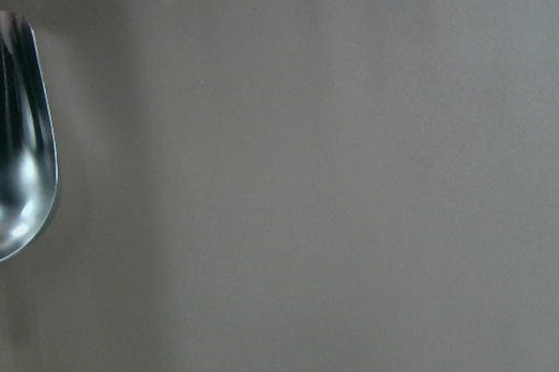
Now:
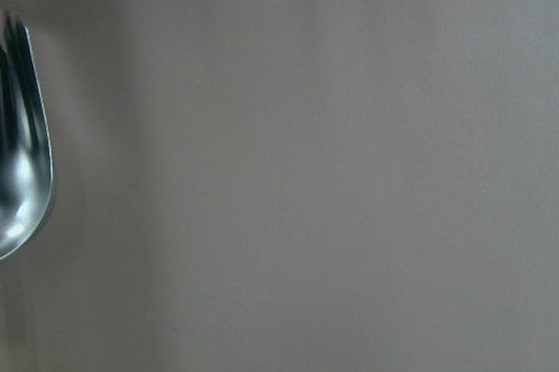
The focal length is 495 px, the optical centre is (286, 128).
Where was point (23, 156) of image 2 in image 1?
[27, 156]
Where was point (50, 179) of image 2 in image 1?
[55, 179]
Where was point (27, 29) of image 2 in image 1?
[32, 30]
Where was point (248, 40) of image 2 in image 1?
[252, 41]
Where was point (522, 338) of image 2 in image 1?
[522, 339]
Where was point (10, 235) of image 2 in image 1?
[14, 235]
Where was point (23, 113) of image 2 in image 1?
[28, 114]
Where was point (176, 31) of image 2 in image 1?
[180, 33]
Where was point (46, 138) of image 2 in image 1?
[51, 138]
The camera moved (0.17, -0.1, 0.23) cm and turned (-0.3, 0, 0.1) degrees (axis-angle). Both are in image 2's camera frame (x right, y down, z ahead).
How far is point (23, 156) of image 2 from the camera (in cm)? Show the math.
Match in image 1: (27, 156)
Lens distortion: small
Corrected for the turn = (27, 156) rotated by (0.3, 0, -0.1) degrees = (27, 154)
Shift in x = 27 - 23 = 4 px, too small to triangulate
Estimated depth ≈ 28.5 cm
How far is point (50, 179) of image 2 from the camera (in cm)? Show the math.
Match in image 1: (55, 179)
Lens distortion: small
Corrected for the turn = (55, 179) rotated by (0.3, 0, -0.1) degrees = (55, 177)
Shift in x = 55 - 50 = 5 px, too small to triangulate
Estimated depth ≈ 28.9 cm
